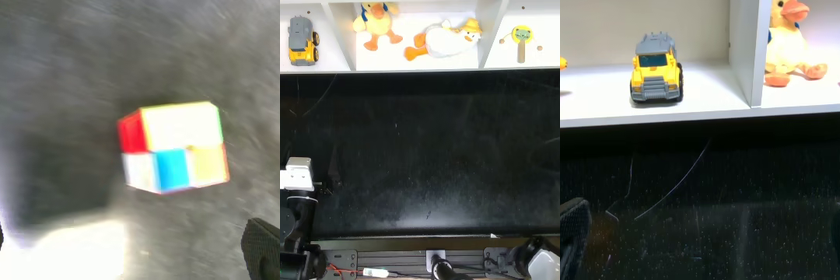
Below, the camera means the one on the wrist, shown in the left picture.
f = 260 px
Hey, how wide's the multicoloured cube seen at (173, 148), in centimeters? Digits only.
7.3
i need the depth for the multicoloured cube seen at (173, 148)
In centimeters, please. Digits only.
15.6
